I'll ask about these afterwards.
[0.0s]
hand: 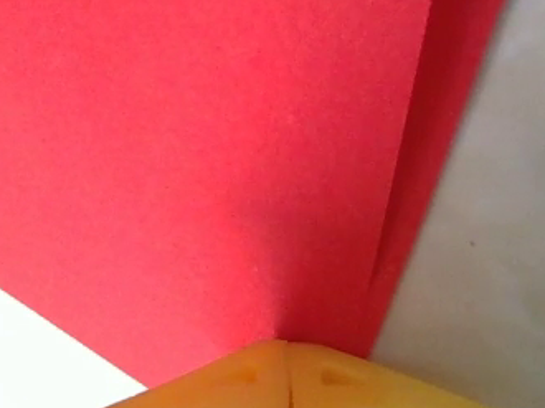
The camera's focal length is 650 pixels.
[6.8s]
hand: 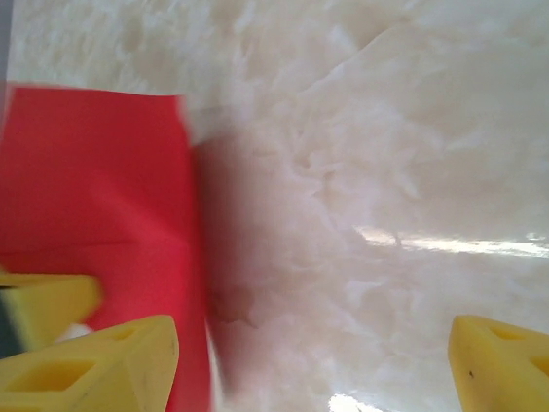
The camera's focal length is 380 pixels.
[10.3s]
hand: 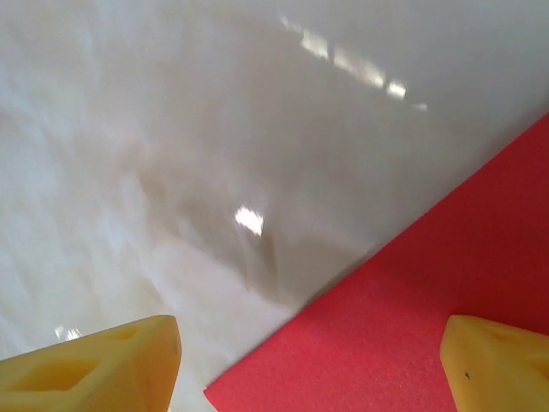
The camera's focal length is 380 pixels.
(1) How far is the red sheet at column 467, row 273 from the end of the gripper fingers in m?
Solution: 0.039 metres
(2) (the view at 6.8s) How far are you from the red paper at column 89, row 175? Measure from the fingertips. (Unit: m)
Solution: 0.165 metres
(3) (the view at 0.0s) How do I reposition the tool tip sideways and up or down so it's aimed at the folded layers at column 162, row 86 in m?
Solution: left by 0.017 metres, up by 0.041 metres
